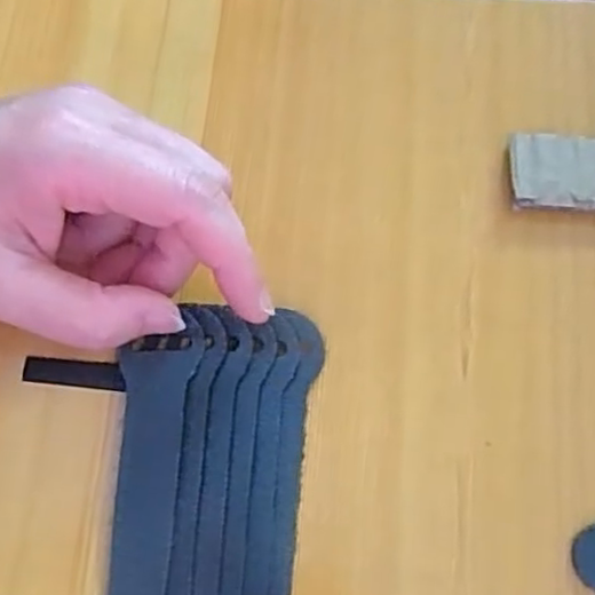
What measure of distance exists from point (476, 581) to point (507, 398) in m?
0.056

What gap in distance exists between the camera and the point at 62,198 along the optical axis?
203mm

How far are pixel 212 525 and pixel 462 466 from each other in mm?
77

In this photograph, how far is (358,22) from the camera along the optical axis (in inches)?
11.52

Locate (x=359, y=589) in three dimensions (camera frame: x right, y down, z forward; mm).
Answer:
(18, 84, 216)

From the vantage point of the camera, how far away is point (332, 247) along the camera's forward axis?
255mm

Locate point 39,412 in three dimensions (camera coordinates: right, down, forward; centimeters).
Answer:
(-8.0, 3.6, 23.6)

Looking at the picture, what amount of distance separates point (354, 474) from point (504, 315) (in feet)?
0.234

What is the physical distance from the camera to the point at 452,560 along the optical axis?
0.220 metres

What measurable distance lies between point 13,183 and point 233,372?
3.20 inches

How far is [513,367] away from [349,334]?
5.3cm

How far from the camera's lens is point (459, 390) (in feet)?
0.789

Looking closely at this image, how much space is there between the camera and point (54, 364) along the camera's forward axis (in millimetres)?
241

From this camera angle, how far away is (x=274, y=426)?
0.231 metres

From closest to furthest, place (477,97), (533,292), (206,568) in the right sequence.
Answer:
1. (206,568)
2. (533,292)
3. (477,97)

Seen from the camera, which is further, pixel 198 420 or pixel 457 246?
pixel 457 246

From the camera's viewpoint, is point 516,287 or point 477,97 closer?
point 516,287

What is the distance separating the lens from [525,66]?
29.4cm

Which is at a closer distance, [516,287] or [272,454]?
[272,454]

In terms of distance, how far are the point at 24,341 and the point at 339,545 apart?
116 mm

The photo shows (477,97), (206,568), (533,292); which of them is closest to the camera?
(206,568)

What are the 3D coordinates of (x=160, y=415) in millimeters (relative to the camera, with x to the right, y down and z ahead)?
(-41, 36, 229)

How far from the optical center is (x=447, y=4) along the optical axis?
29.5 cm
